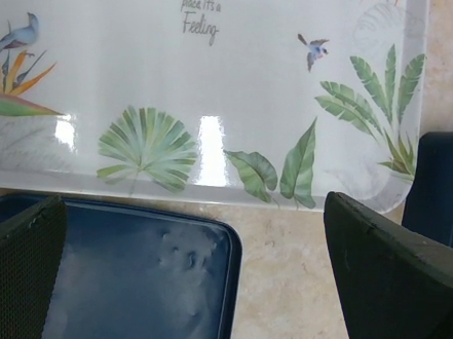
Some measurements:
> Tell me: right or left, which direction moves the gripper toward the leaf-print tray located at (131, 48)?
Left
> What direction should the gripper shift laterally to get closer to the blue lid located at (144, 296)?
Left
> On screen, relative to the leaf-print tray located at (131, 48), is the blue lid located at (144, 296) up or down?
Down
